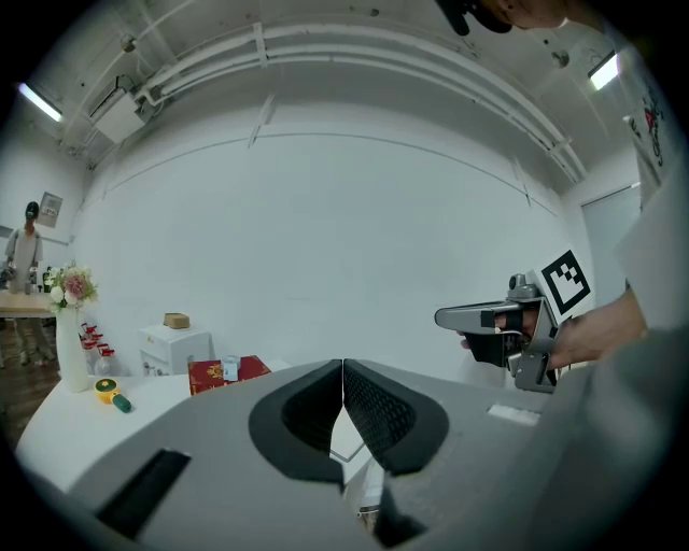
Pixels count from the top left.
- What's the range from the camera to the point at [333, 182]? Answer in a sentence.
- The z-distance from the camera to the point at [333, 182] is 881 mm.
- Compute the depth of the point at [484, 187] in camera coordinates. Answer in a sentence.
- In camera coordinates, the point at [484, 187] has a depth of 973 mm.
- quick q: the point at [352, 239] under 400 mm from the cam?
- no
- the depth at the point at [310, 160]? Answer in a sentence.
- The point at [310, 160] is at a depth of 886 mm.
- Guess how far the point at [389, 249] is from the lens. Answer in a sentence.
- The distance between the lens and the point at [389, 249] is 865 mm.
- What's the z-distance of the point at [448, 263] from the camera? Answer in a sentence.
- Along the camera's viewing axis, the point at [448, 263] is 884 mm out.
